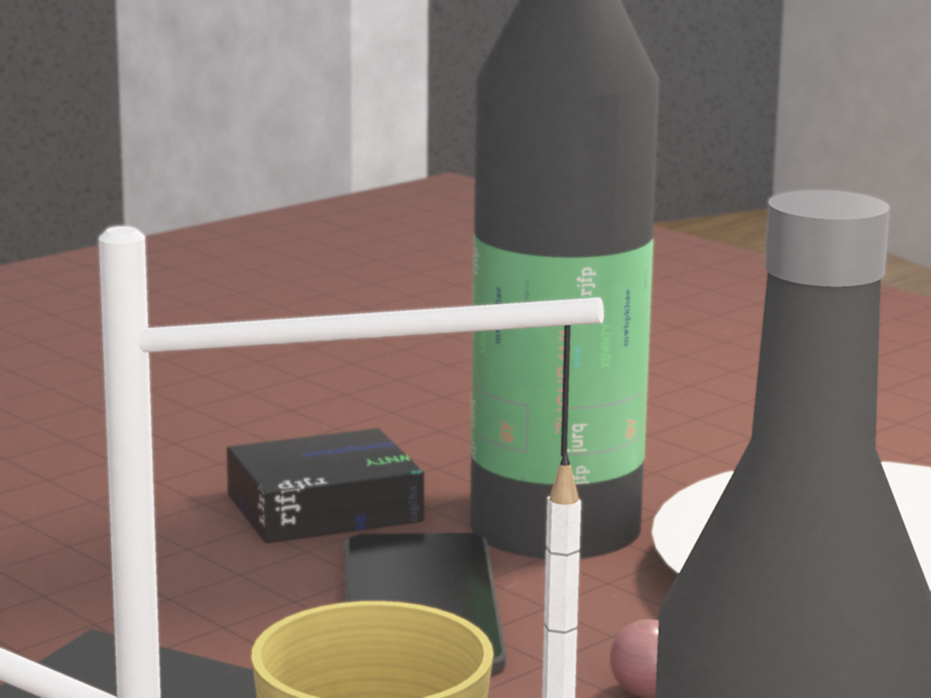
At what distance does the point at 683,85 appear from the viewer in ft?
15.576

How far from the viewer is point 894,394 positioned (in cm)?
133.4

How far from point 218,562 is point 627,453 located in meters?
0.208

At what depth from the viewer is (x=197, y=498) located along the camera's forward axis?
1161 millimetres

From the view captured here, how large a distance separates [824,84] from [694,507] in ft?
12.234

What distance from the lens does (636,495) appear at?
110.6cm

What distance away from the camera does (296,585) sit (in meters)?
1.056

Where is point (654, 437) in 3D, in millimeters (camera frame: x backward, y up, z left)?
(-1258, -50, -108)

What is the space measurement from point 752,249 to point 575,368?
360.5 centimetres

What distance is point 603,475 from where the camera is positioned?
3.549 ft

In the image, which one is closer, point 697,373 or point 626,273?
point 626,273

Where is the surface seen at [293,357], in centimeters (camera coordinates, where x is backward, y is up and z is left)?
(-138.8, -0.5, 10.8)

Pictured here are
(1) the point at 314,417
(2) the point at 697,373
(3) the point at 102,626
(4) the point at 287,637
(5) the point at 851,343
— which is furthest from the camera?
(2) the point at 697,373

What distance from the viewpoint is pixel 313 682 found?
0.764m

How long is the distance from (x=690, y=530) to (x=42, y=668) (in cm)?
53.6

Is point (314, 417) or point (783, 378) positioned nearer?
point (783, 378)

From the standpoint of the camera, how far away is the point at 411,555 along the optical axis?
3.516 ft
